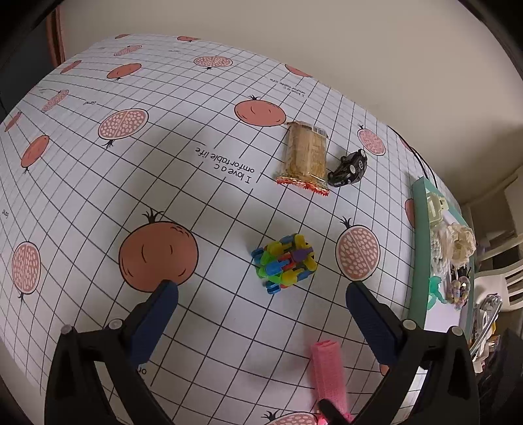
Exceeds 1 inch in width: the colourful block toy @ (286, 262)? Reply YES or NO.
YES
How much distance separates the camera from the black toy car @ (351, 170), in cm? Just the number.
19.4
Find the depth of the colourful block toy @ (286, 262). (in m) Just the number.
0.141
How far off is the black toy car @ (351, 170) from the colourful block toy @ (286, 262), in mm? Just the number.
127
